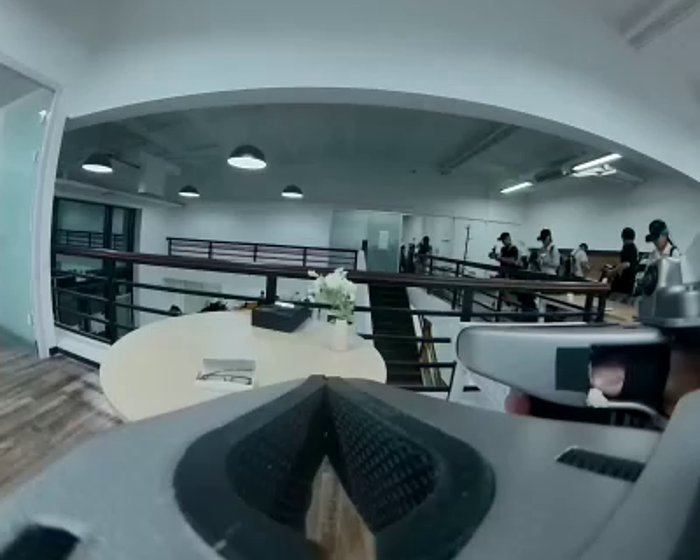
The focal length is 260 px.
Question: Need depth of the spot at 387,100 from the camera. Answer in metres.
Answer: 1.493 m

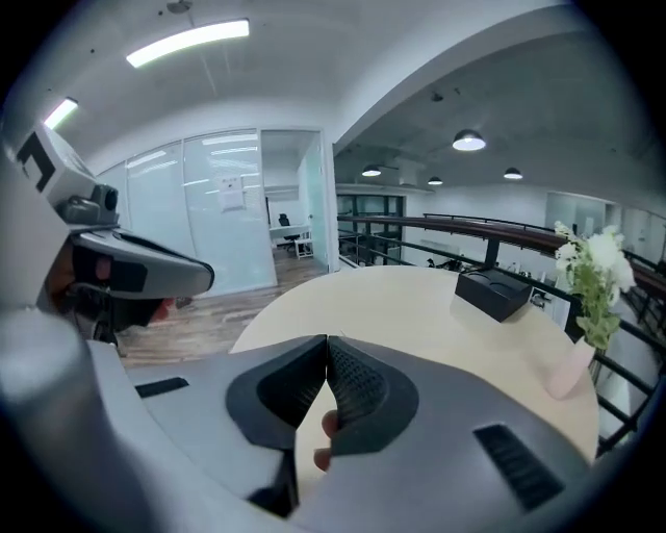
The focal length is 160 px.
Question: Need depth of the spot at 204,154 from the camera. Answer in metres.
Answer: 1.544 m

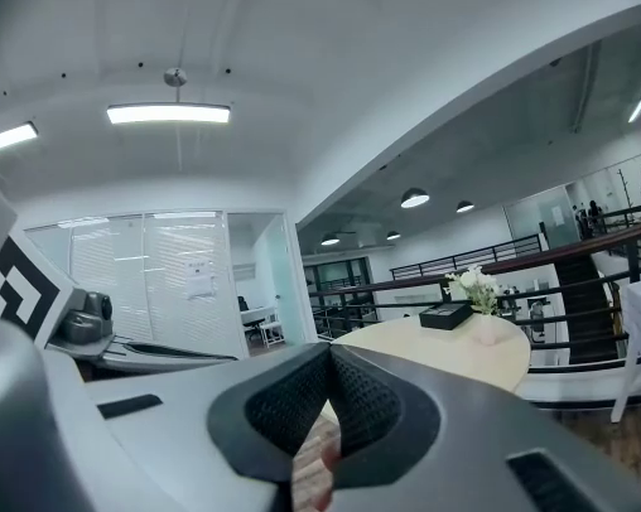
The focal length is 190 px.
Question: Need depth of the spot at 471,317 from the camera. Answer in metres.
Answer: 0.839 m

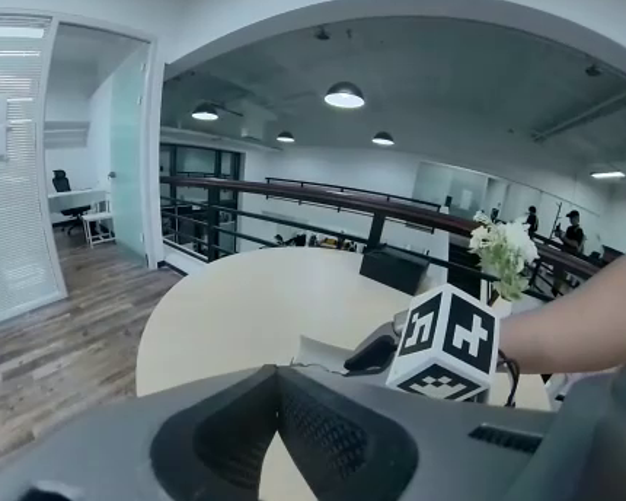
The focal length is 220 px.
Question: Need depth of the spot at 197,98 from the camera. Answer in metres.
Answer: 3.922 m

